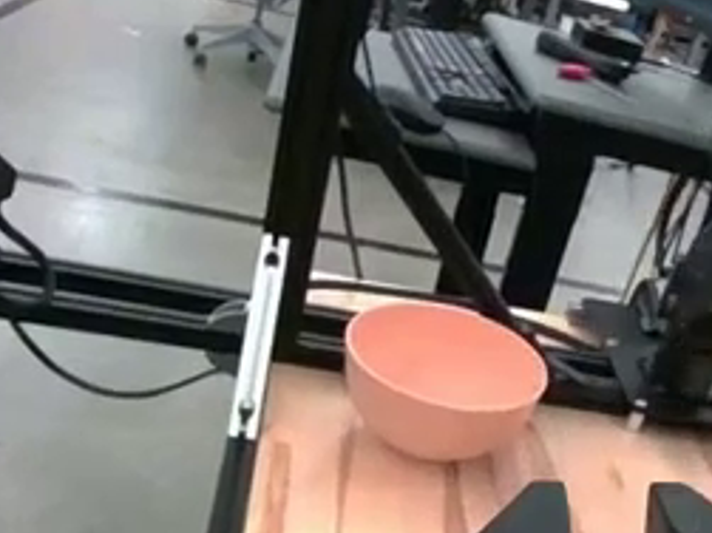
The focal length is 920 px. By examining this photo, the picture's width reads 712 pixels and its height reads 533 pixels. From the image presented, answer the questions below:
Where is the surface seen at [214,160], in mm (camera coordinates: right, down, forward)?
(-511, -390, 3676)

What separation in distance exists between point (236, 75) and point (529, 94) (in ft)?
12.094

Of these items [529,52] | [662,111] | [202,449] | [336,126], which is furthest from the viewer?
[202,449]

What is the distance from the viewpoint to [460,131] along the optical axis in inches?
50.03

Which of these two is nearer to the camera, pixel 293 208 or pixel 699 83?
pixel 293 208

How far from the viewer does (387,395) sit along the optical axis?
626 mm

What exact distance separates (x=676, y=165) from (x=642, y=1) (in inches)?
15.00

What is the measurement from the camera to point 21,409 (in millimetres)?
2068

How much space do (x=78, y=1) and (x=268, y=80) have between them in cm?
128.3

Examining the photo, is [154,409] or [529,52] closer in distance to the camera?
[529,52]

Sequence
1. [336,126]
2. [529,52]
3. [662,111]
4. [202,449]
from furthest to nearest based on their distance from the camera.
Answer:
[202,449], [529,52], [662,111], [336,126]

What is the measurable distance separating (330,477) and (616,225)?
313.7 centimetres

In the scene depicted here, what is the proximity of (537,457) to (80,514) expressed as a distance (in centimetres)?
131.3

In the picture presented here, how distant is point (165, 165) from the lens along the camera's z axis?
3515mm

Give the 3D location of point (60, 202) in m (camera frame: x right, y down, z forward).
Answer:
(-0.884, -0.185, 3.070)

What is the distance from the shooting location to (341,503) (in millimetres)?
614

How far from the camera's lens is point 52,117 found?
3.729 meters

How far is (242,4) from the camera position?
5.858m

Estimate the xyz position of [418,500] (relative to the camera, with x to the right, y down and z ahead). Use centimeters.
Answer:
(4.4, 16.2, 63.1)

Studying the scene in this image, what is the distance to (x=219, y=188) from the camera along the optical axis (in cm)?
342.5

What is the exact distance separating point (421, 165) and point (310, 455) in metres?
0.653

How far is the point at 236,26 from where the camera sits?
17.387ft

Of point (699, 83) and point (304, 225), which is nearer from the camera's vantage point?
point (304, 225)
